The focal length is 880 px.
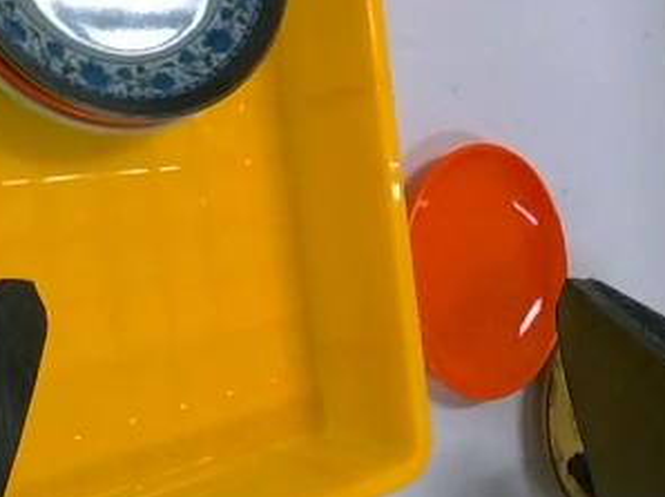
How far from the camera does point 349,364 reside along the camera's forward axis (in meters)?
0.432

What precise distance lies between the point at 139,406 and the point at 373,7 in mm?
207

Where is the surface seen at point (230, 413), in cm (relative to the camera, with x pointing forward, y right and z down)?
(41.3, -4.8, 7.7)

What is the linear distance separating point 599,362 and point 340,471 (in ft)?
0.943

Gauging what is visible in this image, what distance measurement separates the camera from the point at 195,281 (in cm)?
40.2

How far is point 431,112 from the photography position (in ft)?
1.676

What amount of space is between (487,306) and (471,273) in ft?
0.079

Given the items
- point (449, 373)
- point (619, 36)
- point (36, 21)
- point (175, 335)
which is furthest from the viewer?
point (619, 36)

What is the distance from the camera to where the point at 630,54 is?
658mm

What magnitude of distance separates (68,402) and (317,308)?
0.133 m

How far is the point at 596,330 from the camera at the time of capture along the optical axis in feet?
0.422

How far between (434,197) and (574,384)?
36.2cm

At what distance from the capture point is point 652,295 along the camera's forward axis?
2.182 feet

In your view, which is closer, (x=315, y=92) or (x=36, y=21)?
(x=36, y=21)

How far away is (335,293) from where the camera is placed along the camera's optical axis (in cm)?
43.1

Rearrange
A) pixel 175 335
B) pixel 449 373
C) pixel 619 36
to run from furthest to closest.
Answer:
pixel 619 36, pixel 449 373, pixel 175 335

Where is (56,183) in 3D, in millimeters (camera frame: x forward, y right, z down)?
(358, -114, -27)

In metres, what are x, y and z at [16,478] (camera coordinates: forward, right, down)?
(0.346, -0.124, 0.090)

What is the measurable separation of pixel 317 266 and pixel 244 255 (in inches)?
1.53

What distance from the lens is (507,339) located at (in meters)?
0.537

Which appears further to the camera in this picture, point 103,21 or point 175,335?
point 175,335

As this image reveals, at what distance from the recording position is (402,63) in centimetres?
49.6

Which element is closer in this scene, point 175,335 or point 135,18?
point 135,18
